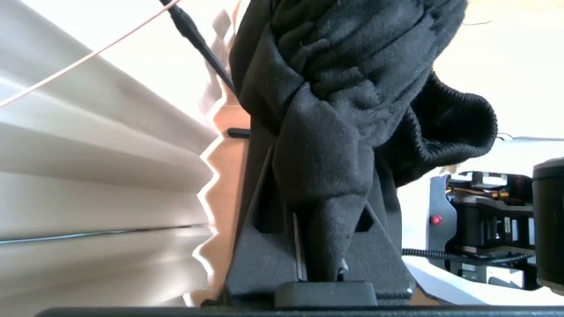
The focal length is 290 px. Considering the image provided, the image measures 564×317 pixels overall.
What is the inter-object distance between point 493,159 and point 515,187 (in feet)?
0.380

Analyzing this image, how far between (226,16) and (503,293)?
139.0 cm

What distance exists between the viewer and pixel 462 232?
2.874 ft

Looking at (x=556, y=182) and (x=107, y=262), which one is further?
(x=107, y=262)

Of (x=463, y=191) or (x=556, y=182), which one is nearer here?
(x=556, y=182)

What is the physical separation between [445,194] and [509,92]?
60.8 cm

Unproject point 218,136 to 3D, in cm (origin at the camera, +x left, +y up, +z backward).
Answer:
(28.4, 10.7, -135.9)

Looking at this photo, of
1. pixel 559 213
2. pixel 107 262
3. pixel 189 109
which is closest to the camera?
pixel 559 213

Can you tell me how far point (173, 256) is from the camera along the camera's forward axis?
1029 millimetres

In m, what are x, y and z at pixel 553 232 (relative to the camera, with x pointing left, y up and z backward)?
(-0.366, -0.098, -0.375)

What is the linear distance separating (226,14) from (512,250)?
4.316 feet

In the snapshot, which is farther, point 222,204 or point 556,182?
point 222,204

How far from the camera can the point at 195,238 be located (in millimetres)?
1140

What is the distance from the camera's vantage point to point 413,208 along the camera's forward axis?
0.909 meters

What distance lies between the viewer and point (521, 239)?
0.764 m

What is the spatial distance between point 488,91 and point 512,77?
10.5 cm

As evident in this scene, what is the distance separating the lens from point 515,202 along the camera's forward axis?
878mm

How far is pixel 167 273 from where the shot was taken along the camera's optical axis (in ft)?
3.221

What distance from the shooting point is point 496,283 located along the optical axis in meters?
0.814

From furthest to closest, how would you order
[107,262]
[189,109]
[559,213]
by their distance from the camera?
[189,109]
[107,262]
[559,213]

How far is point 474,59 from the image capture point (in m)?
1.202

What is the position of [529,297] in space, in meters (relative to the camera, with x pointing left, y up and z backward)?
(-0.697, -0.384, -0.784)

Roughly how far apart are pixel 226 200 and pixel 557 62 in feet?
4.821
